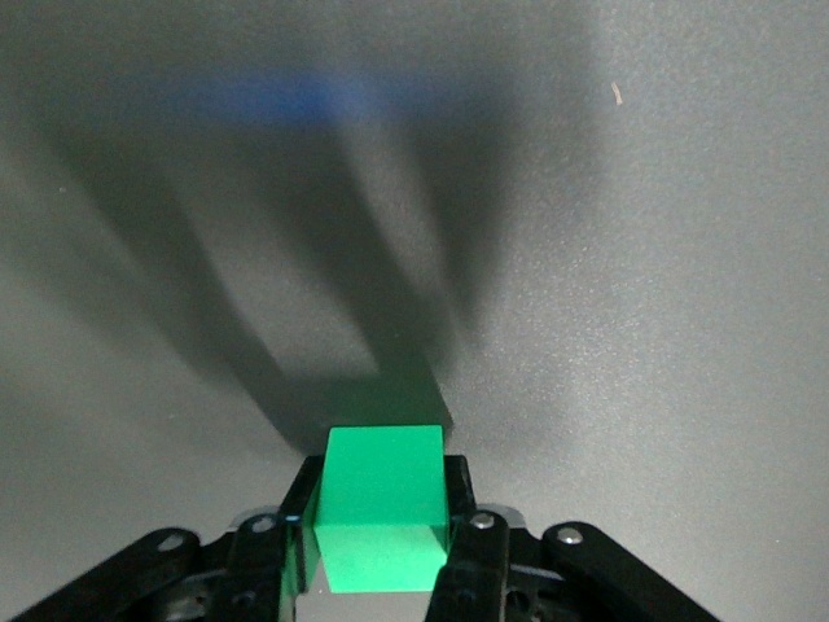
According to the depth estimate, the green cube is 12.8 centimeters from the camera.
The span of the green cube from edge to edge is 3.4 centimeters.
